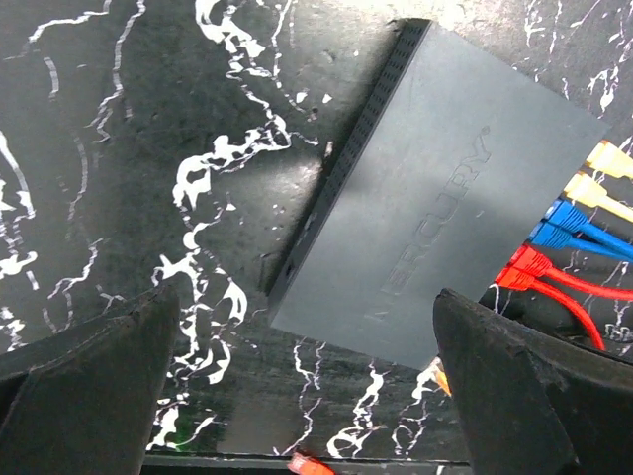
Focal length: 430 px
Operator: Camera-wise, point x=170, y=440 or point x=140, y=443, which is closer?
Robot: Pretty sure it's point x=140, y=443.
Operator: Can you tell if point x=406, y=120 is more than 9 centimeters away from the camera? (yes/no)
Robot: yes
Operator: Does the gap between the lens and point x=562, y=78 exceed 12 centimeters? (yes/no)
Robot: yes
